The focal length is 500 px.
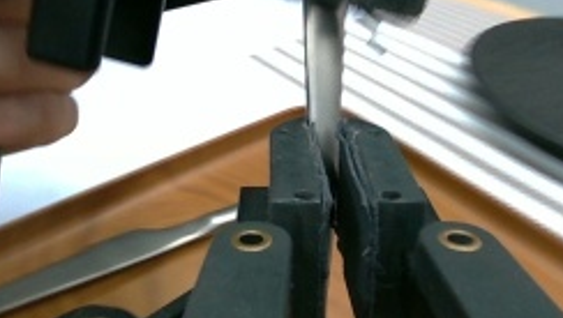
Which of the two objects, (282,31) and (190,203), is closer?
(190,203)

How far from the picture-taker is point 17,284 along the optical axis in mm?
200

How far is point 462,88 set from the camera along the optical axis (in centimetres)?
34.8

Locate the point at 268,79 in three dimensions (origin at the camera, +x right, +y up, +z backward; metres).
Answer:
(-0.009, 0.057, -0.354)

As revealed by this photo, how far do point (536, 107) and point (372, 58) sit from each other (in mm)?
122

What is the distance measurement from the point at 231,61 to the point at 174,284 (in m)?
0.207

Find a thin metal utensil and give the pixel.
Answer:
[324, 77]

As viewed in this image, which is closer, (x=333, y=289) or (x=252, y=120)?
(x=333, y=289)

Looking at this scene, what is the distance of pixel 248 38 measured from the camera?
409 millimetres

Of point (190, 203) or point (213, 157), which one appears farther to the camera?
point (213, 157)

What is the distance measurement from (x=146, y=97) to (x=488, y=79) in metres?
0.225

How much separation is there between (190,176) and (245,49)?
6.29 inches

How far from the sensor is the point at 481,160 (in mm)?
284

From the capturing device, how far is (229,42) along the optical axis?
0.401m

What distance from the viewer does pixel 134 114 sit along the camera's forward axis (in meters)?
0.316

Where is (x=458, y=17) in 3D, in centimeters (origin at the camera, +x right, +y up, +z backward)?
(16.3, 13.1, -45.5)

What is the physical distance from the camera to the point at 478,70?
0.330 meters

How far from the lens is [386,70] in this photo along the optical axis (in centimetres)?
36.7
